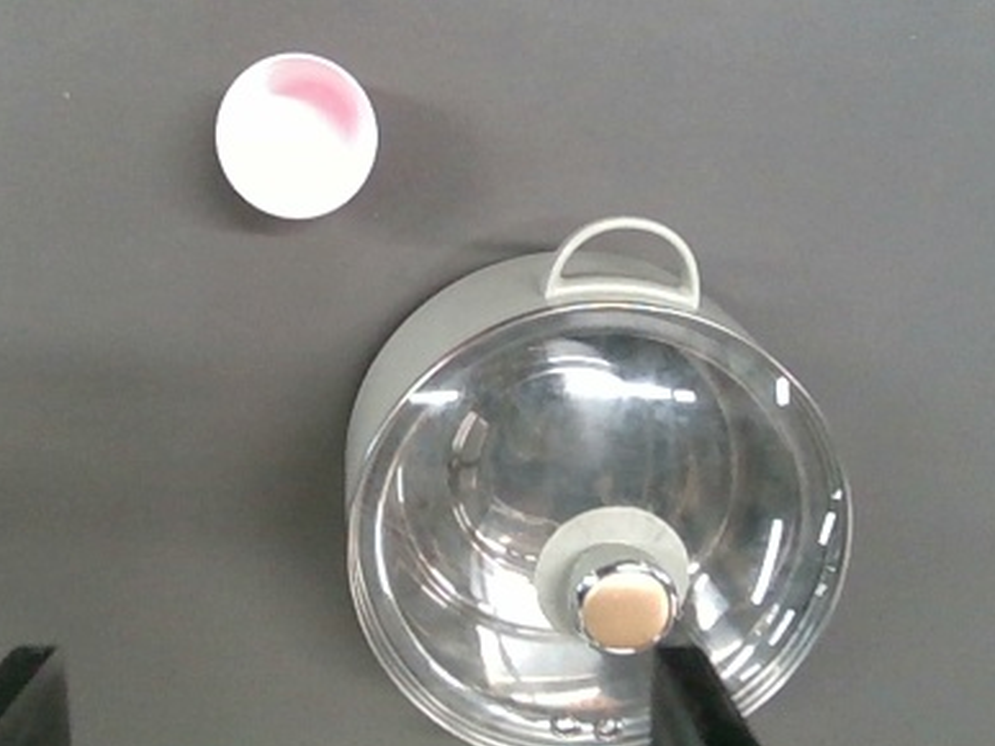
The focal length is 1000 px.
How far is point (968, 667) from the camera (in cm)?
63.9
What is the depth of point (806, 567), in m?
0.497
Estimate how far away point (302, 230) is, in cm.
56.0
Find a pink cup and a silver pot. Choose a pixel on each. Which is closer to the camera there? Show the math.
Pink cup: pixel (294, 135), depth ~ 51.2 cm
Silver pot: pixel (600, 520), depth ~ 43.4 cm
Depths: 43.4 < 51.2
Answer: silver pot
